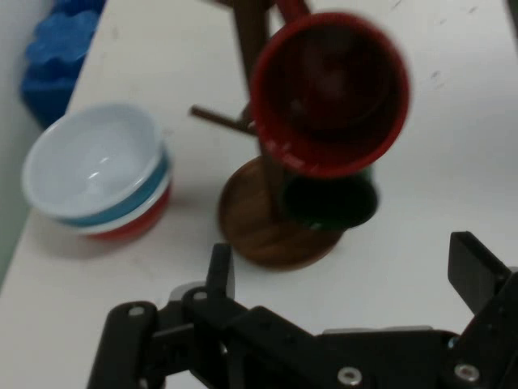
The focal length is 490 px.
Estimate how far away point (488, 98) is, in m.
0.611
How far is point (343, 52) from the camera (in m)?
0.350
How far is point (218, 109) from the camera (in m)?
0.641
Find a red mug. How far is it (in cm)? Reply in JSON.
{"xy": [332, 88], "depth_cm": 37.3}
